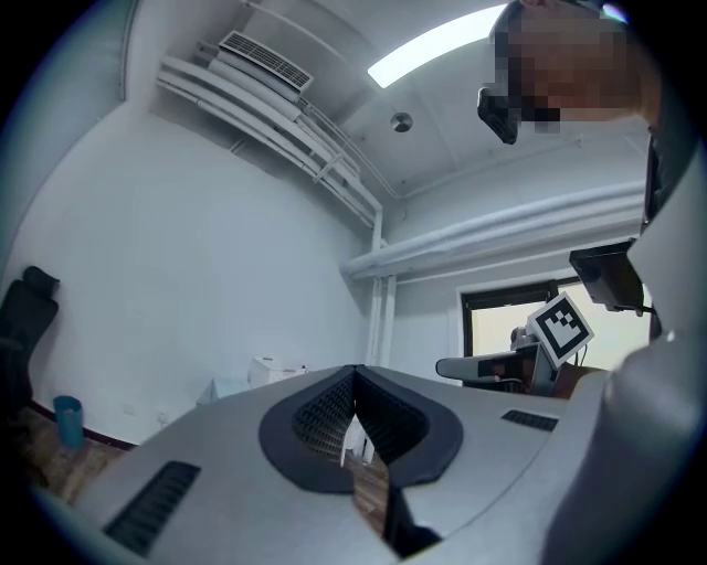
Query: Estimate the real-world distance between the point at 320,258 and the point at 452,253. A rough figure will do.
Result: about 1.3 m
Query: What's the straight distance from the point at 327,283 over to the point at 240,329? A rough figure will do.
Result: about 1.0 m
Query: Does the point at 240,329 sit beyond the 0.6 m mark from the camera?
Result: yes
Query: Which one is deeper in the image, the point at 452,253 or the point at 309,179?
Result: the point at 309,179
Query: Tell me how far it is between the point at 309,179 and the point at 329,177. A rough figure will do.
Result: about 0.4 m
